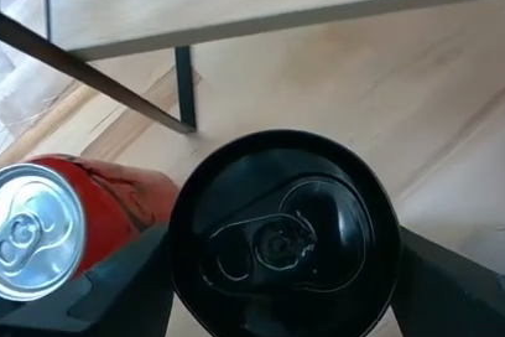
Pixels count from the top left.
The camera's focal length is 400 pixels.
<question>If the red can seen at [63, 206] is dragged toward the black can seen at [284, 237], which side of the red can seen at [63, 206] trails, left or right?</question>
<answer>left</answer>
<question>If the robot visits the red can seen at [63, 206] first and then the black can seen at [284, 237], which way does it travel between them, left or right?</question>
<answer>right</answer>
